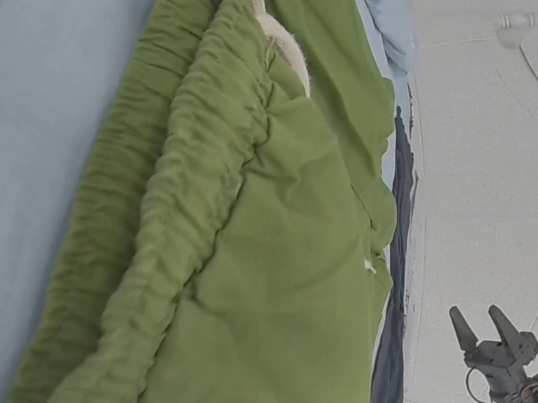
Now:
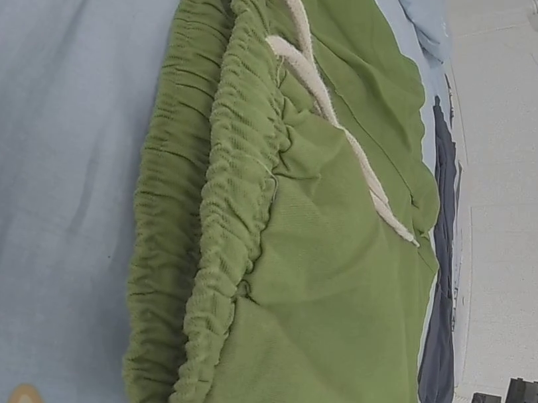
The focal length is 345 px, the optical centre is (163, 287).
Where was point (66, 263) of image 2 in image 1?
out of view
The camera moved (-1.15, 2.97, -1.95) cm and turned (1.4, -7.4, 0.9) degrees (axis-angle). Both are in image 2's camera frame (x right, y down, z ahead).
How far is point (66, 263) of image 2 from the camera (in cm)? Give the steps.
Match in image 1: out of view, so can't triangulate
Depth ≈ 9.6 cm
